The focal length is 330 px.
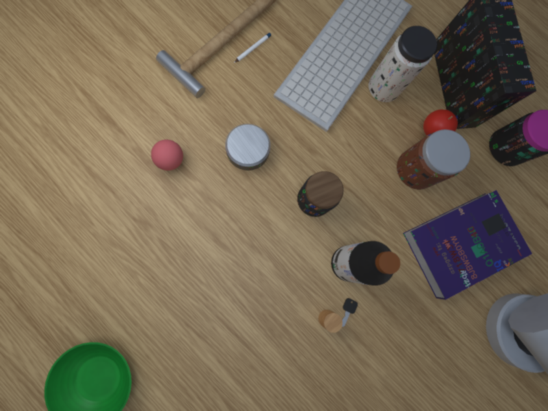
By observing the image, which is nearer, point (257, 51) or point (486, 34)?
point (486, 34)

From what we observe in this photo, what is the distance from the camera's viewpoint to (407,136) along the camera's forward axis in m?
0.688

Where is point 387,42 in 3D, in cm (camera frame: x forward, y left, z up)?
(71.0, -24.3, 34.8)

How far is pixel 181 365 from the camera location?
1.886ft

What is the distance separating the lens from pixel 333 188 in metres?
0.557

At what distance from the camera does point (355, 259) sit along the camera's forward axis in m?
0.497

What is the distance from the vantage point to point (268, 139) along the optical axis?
62.6 cm

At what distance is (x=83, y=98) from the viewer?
645 millimetres

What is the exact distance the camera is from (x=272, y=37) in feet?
2.307

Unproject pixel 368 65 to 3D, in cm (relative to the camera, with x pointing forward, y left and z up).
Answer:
(69.4, -19.7, 29.3)

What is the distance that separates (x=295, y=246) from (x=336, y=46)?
428 mm

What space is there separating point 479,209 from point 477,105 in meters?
0.196

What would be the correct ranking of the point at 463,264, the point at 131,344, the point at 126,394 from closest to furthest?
the point at 126,394
the point at 131,344
the point at 463,264

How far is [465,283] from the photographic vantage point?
61.1 centimetres

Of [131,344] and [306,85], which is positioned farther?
[306,85]

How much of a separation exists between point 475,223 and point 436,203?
78 mm

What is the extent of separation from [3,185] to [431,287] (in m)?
0.819
